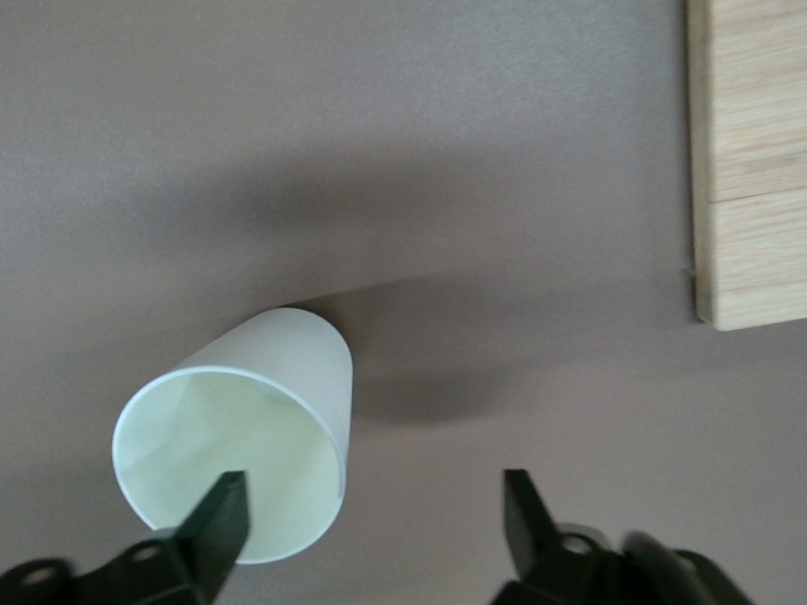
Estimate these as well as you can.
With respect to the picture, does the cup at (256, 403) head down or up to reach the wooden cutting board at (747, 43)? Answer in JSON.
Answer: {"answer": "up"}
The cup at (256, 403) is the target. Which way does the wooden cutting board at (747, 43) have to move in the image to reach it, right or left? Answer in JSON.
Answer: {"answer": "left"}
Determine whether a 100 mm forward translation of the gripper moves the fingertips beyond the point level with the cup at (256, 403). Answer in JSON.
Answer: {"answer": true}
